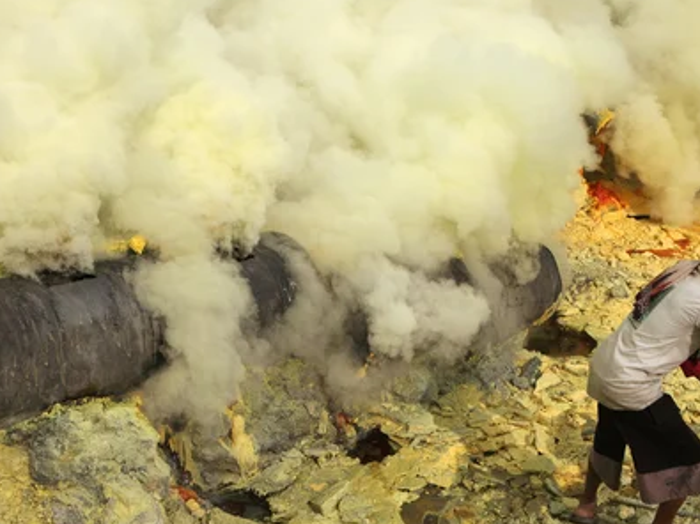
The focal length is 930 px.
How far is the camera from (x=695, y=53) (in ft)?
28.4

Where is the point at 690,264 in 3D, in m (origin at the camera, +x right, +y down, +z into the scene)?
(1.45, 0.01, 3.91)

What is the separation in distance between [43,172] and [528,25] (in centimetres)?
407

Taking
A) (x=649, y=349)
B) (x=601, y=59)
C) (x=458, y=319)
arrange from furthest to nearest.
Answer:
(x=601, y=59), (x=458, y=319), (x=649, y=349)

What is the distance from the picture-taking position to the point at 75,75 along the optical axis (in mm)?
4467

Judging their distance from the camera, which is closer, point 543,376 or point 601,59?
point 543,376

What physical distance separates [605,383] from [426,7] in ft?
12.1

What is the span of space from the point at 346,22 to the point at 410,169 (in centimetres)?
130

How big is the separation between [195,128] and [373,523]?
2.26m

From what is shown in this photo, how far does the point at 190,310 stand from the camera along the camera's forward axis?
15.1 feet

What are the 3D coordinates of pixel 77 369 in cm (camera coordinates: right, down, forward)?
(-122, 48, 419)

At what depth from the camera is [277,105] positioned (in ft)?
17.3

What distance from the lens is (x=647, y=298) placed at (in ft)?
13.0

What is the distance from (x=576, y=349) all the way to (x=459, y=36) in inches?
98.9

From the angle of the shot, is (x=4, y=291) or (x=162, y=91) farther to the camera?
(x=162, y=91)

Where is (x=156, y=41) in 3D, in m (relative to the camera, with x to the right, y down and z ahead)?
(-1.04, -1.18, 5.01)

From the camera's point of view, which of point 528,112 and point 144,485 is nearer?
point 144,485

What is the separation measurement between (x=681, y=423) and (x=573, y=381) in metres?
2.31

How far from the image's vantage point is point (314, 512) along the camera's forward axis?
4.64 metres

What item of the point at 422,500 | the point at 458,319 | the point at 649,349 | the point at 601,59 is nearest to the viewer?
the point at 649,349

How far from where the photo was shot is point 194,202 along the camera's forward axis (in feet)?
15.8

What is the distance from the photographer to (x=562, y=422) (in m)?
5.71

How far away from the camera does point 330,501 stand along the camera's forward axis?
15.4ft
